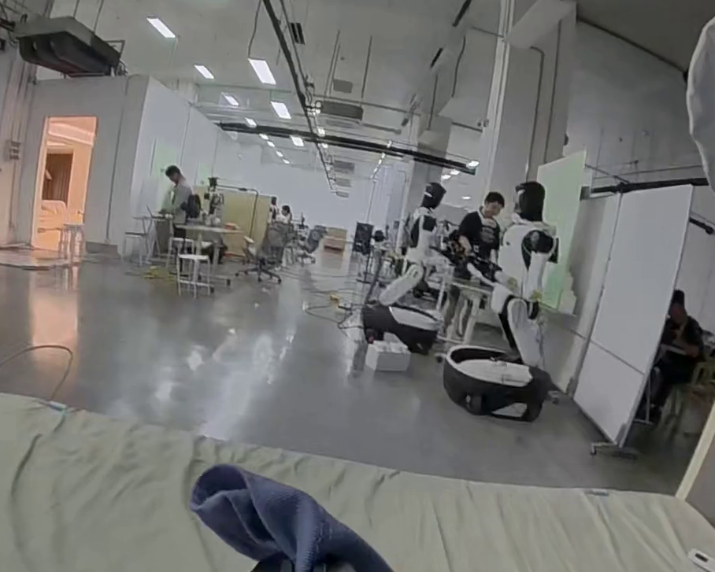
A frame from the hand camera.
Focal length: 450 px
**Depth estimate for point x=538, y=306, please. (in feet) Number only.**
9.7

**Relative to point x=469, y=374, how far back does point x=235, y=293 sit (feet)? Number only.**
8.0

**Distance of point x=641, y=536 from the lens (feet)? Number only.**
2.6

